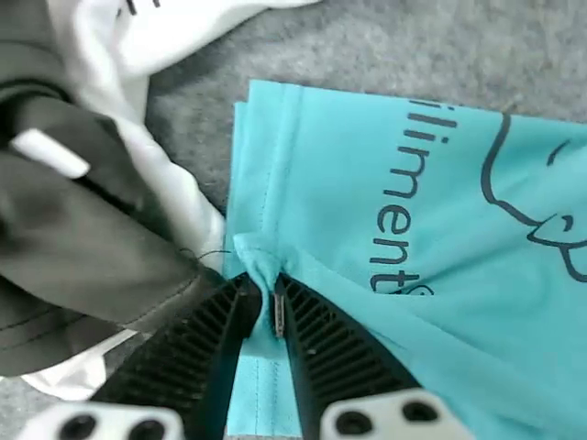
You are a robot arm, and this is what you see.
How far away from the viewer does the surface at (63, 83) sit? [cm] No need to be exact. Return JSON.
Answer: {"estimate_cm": 13}
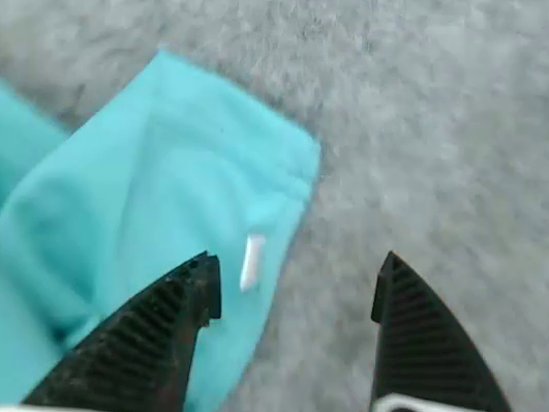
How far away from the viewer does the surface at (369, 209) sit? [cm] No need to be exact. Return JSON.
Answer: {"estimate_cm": 16}
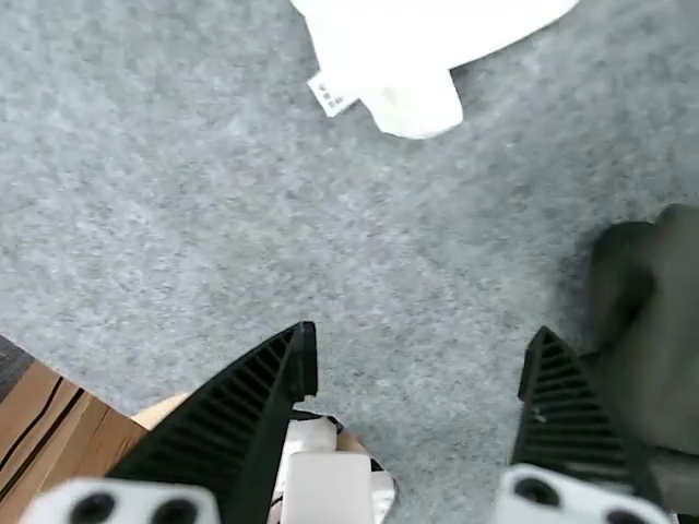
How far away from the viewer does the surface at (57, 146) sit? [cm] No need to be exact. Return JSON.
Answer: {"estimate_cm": 19}
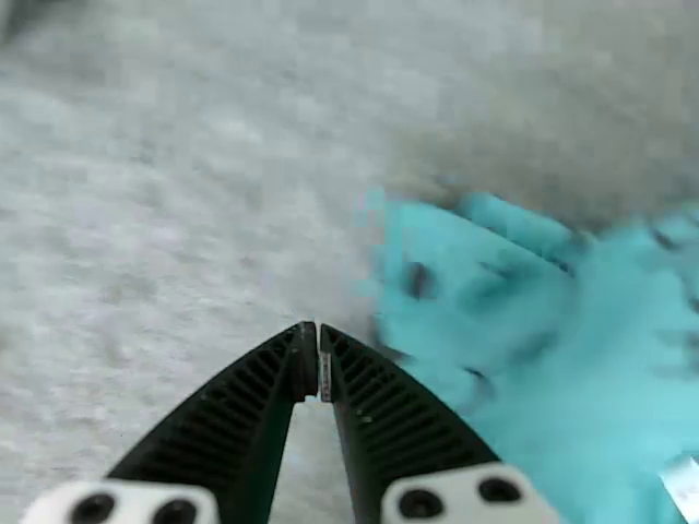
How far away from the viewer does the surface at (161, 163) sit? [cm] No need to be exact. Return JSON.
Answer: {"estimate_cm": 15}
